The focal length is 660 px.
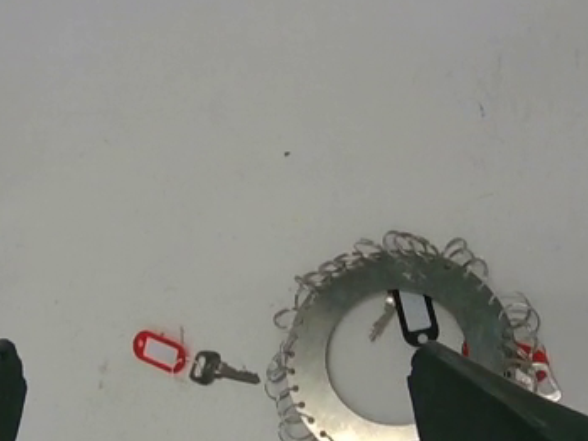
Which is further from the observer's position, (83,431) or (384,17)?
(384,17)

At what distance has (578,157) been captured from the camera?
43.5cm

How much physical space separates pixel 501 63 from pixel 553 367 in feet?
0.722

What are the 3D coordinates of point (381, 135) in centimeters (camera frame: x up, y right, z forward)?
(6.1, 6.2, 49.1)

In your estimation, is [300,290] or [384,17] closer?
[300,290]

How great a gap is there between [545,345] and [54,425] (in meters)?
0.341

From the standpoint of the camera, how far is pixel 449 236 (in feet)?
1.436

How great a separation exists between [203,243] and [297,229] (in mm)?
75

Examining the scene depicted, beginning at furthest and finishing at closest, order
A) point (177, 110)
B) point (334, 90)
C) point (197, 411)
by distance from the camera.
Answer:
point (177, 110), point (334, 90), point (197, 411)

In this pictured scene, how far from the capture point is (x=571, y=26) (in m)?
0.481

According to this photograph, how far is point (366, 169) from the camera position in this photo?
48.1 cm

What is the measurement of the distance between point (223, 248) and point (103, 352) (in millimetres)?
121

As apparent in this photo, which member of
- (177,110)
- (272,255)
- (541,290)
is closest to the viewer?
(541,290)

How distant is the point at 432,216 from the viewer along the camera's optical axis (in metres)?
0.447

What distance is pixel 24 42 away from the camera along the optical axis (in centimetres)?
70.0

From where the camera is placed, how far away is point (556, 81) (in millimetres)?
465

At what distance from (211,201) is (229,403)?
0.163 m

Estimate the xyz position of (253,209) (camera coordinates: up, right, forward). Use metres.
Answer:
(0.008, -0.031, 0.497)

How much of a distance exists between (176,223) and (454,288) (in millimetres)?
220

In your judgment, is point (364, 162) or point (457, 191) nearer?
point (457, 191)

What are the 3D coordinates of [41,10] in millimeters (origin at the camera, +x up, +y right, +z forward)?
(232, -280, 717)

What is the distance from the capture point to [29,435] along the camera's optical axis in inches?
18.40

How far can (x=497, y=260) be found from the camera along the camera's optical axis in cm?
42.0
